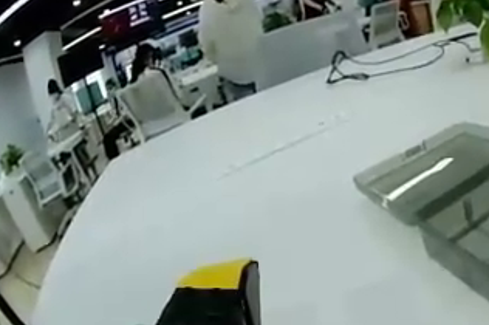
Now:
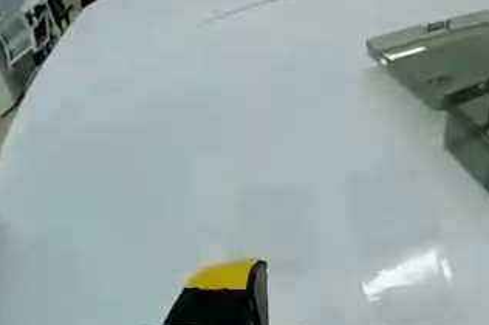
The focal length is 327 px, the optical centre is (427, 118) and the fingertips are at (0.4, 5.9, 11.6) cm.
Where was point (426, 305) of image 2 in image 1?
out of view
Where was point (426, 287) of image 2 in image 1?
out of view
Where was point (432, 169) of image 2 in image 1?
[418, 277]
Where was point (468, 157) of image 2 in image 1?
[448, 261]
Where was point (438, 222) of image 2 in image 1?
[426, 319]
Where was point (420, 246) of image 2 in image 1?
out of view
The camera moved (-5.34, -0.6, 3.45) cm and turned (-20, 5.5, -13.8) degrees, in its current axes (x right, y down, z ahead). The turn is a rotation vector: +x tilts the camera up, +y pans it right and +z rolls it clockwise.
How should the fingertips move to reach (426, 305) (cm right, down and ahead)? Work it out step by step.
Match in image 1: out of view, so can't triangulate
Estimated depth: about 15.8 cm
Right of the camera: about -0.1 cm
Down from the camera: about 10.2 cm
From the fingertips = (right, down, depth) - fingertips = (-0.1, 10.2, 15.8) - (0.4, 5.9, 11.6) = (-0.5, 4.3, 4.2) cm
Is that point where the fingertips would close? no
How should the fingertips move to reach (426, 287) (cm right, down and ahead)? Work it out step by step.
Match in image 1: out of view, so can't triangulate
Estimated depth: about 16.6 cm
Right of the camera: about -0.1 cm
Down from the camera: about 9.5 cm
From the fingertips = (right, down, depth) - fingertips = (-0.1, 9.5, 16.6) - (0.4, 5.9, 11.6) = (-0.5, 3.6, 5.0) cm
Is that point where the fingertips would close? no
